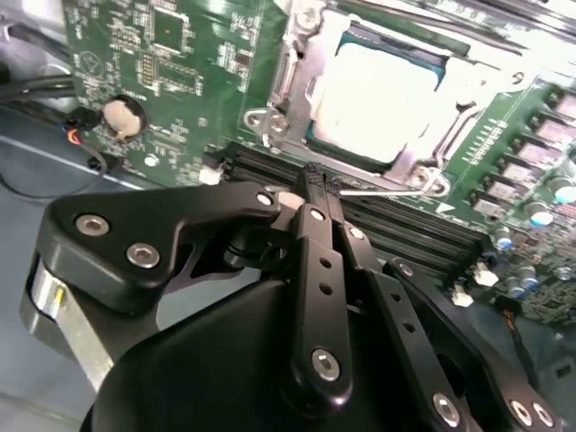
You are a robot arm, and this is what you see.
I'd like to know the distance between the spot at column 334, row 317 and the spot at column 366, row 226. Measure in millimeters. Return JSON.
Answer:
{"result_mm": 124}
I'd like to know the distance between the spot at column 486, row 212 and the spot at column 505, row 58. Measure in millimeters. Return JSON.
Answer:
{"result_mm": 68}
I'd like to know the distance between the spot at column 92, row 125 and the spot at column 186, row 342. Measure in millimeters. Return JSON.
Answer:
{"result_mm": 165}
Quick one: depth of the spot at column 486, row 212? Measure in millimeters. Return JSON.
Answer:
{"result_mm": 165}
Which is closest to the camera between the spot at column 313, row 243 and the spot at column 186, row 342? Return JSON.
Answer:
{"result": "spot at column 186, row 342"}
